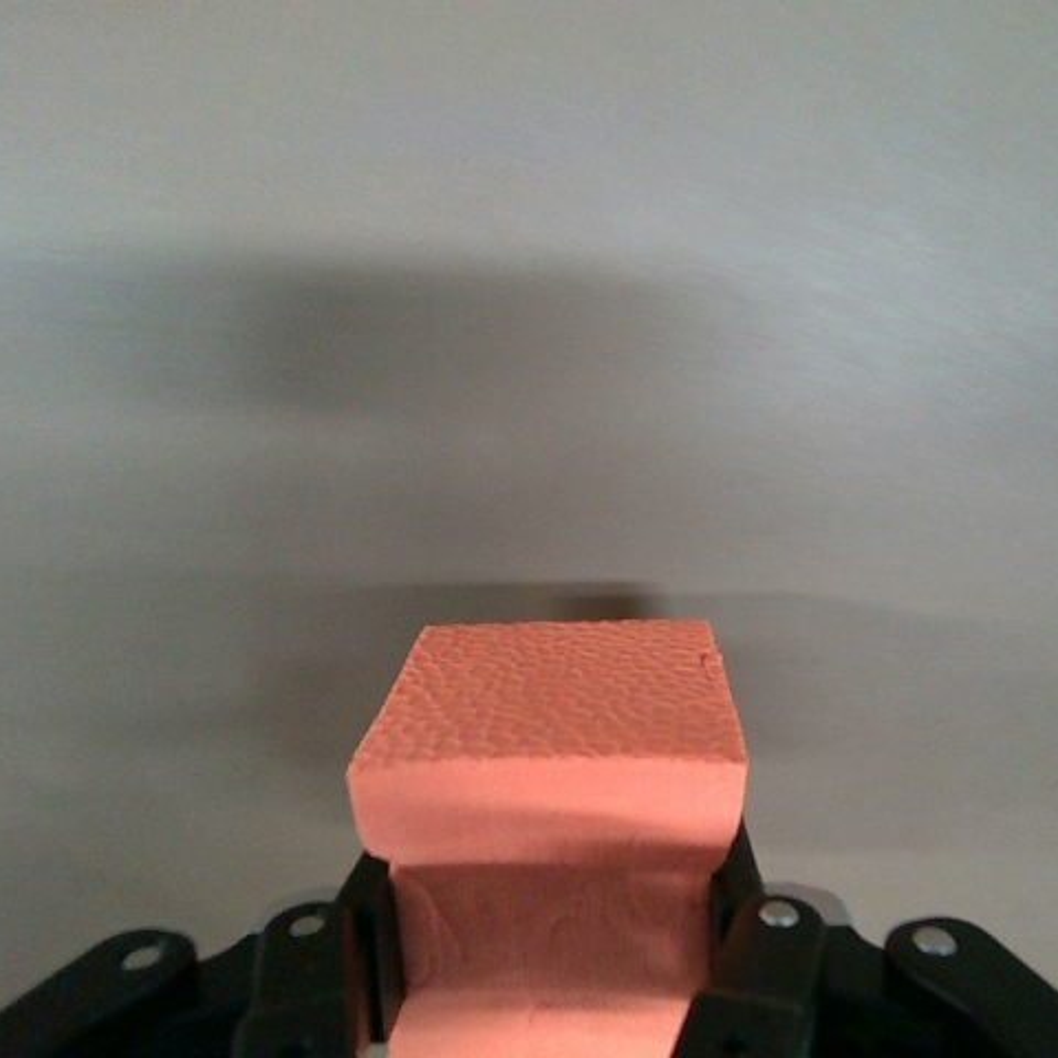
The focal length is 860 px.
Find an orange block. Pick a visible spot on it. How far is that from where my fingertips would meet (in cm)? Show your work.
Where the fingertips would meet: pixel (566, 843), depth: about 16.4 cm
Orange block: pixel (545, 776), depth: about 12.6 cm
Ahead = object depth - fingertip depth = 12.6 - 16.4 = -3.8 cm
Right of the fingertips: about -0.1 cm
Down from the fingertips: about -2.4 cm
Straight-line distance = sqrt(ahead^2 + right^2 + down^2) = sqrt((-3.8)^2 + (-0.1)^2 + (-2.4)^2) = 4.5 cm
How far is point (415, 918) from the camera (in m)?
0.13
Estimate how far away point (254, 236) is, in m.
0.19
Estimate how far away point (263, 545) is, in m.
0.21
